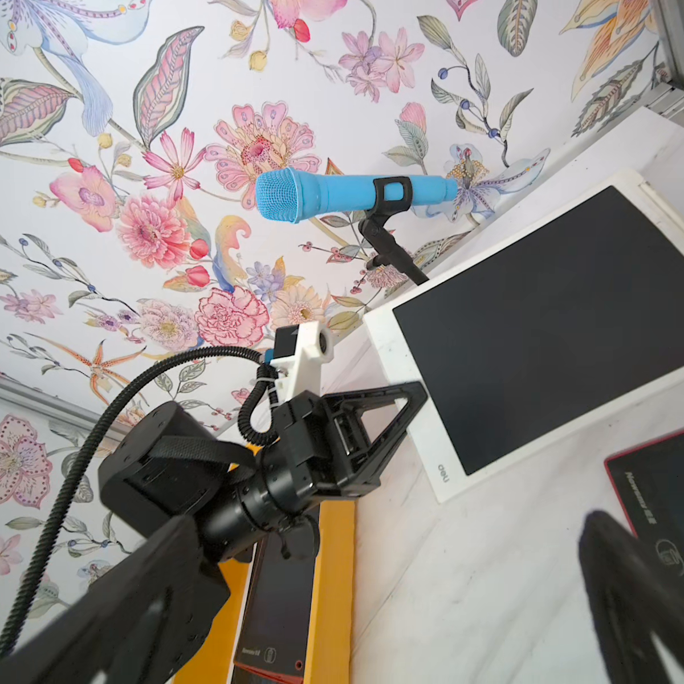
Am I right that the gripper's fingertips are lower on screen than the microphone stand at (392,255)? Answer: Yes.
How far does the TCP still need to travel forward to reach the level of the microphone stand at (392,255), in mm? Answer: Approx. 366 mm.
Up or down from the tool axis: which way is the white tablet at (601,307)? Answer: It's down in the gripper's frame.
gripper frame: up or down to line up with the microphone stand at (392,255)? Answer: Shift down.
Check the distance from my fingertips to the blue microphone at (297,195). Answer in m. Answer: approx 0.319 m
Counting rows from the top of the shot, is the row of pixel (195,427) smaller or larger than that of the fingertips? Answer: The row number is smaller for pixel (195,427).
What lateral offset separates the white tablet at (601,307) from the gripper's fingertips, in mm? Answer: Best guess: 153 mm right.
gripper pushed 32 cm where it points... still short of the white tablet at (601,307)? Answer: No.
